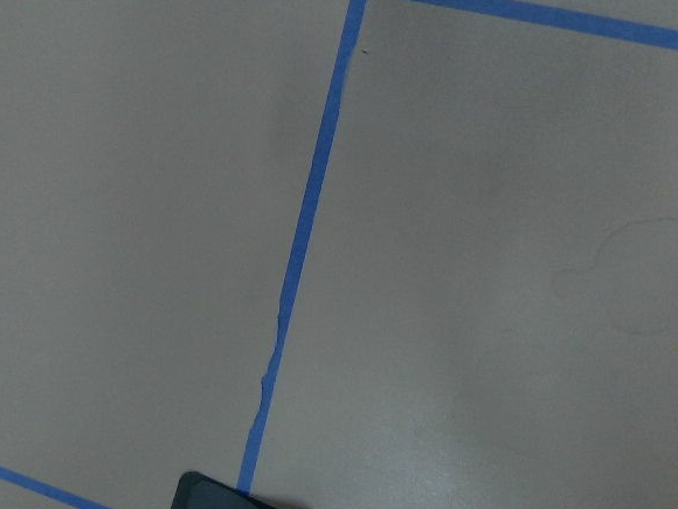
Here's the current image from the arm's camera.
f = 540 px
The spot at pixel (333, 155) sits 33.8 cm from the camera.
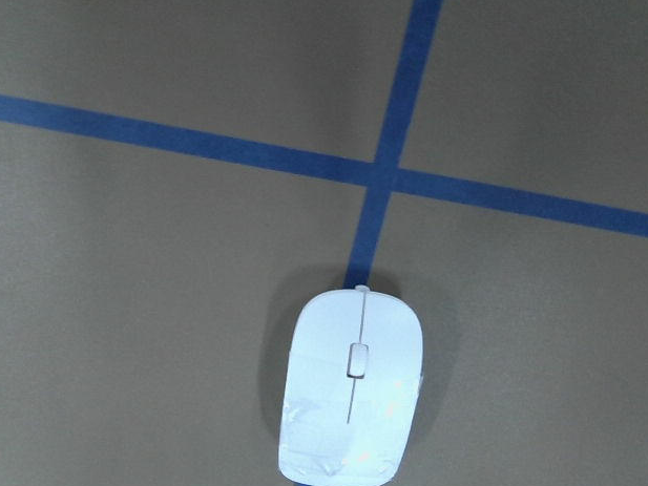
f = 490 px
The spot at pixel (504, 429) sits 24.2 cm from the camera.
